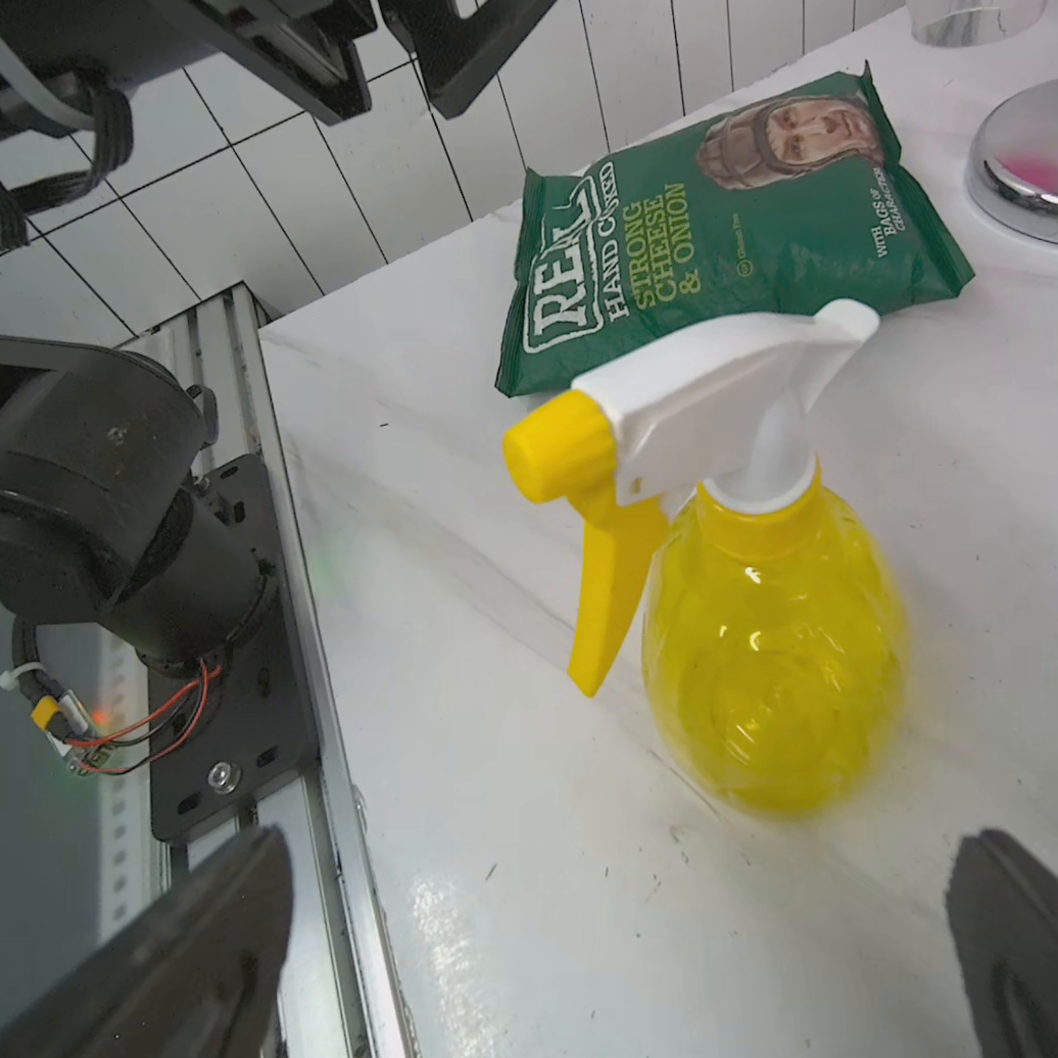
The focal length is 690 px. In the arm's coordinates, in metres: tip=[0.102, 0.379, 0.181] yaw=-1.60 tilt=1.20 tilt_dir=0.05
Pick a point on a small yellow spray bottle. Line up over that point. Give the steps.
Small yellow spray bottle: pixel (773, 647)
Where the gripper would land: (727, 1015)
Offset right in the picture ~ 0.027 m
Offset up in the picture ~ 0.067 m
Picture right, in the arm's axes = (cos(yaw), sin(yaw)) = (cos(-1.60), sin(-1.60)) = (-0.029, -1.000)
Picture up, in the arm's axes = (-sin(yaw), cos(yaw)) = (1.000, -0.029)
Move = offset right * picture right + offset up * picture up = 0.027 * (-0.029, -1.000) + 0.067 * (1.000, -0.029) = (0.066, -0.029) m
New position = tip + move = (0.102, 0.379) + (0.066, -0.029) = (0.168, 0.350) m
Distance to move = sqrt(0.066**2 + (-0.029)**2) = 0.072 m
Lined up before moving (within 0.02 m)? 0.072 >= 0.02, so no
